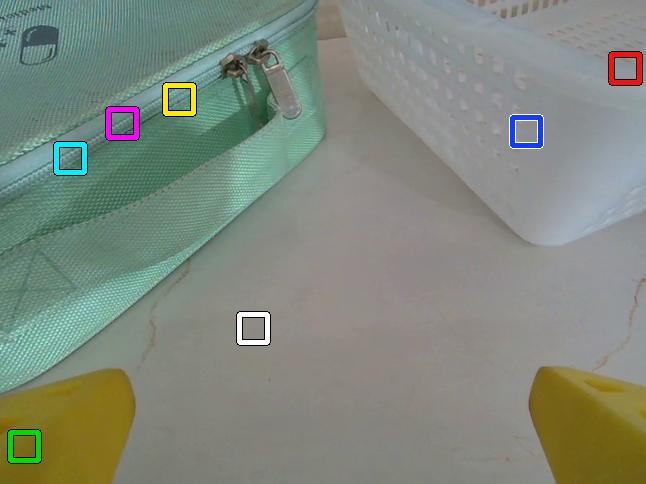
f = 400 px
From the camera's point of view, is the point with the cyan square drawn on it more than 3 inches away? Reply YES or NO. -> YES
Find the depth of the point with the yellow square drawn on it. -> 6.0 inches
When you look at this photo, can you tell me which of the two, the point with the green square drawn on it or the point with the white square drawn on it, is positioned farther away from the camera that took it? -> The point with the white square drawn on it
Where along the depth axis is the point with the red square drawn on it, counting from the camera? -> 3.6 inches
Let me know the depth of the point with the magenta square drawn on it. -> 5.4 inches
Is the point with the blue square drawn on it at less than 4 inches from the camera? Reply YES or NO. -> NO
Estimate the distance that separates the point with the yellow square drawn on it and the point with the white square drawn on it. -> 3.9 inches
